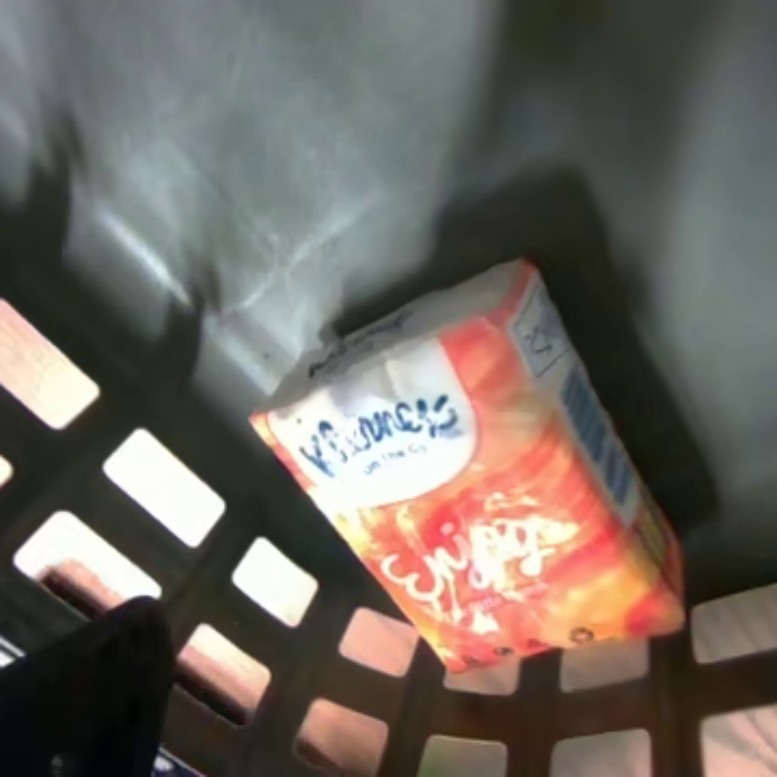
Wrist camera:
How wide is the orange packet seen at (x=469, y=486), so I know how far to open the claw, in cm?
Approximately 5.3cm.
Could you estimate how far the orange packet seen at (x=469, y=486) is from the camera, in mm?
Approximately 119mm.
